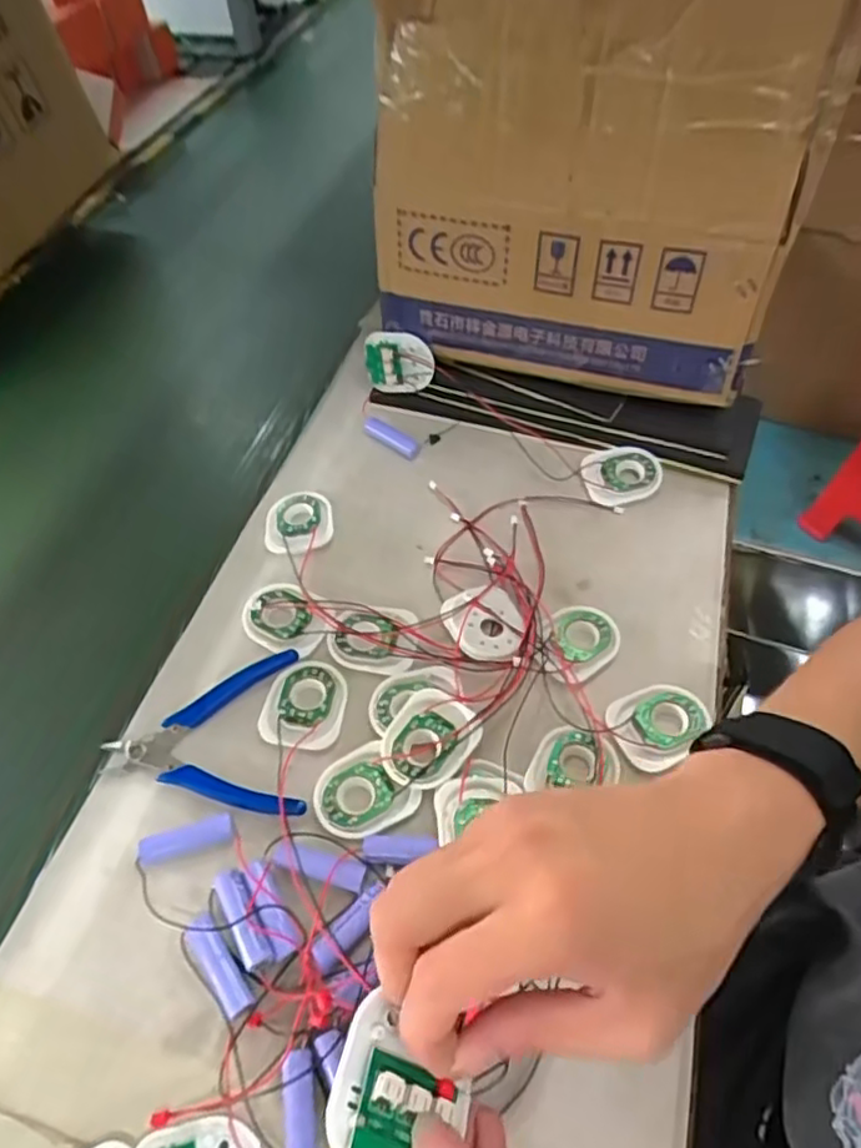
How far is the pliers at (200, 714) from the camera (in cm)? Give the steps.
Edge pixels: (102, 751), (297, 651)
Physical span across the view: about 13.2 cm
Apparent span = sqrt((297 - 102)^2 + (751 - 651)^2) = 219 px
Focal length: about 740 px
Distance from the camera = focal length * physical span / apparent span = 740 * 13.2 / 219 = 44.6 cm
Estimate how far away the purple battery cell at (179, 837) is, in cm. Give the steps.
Edge pixels: (136, 856), (234, 825)
Physical span across the view: about 5.6 cm
Apparent span = sqrt((234 - 136)^2 + (856 - 825)^2) = 103 px
Distance from the camera = focal length * physical span / apparent span = 740 * 5.6 / 103 = 40.2 cm
